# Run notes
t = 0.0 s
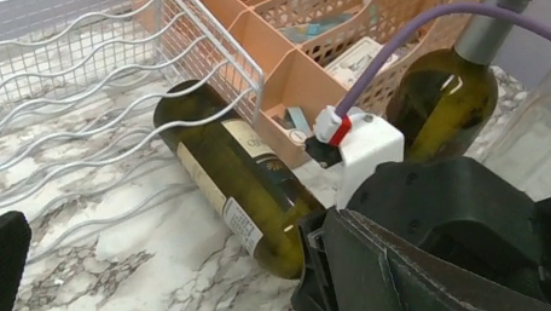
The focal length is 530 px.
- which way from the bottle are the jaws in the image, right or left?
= left
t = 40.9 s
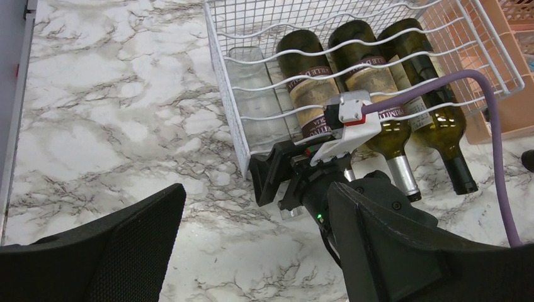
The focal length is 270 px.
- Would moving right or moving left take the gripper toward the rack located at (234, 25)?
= left
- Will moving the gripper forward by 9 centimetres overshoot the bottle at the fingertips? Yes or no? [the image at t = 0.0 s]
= no
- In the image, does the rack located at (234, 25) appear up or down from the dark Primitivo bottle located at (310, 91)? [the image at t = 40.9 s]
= up
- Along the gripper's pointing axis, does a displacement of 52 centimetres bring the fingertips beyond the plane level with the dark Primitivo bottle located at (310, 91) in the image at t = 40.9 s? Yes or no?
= yes
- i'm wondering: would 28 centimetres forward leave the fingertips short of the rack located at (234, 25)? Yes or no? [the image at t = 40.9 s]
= yes
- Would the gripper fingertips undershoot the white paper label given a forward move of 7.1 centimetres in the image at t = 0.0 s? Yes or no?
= yes
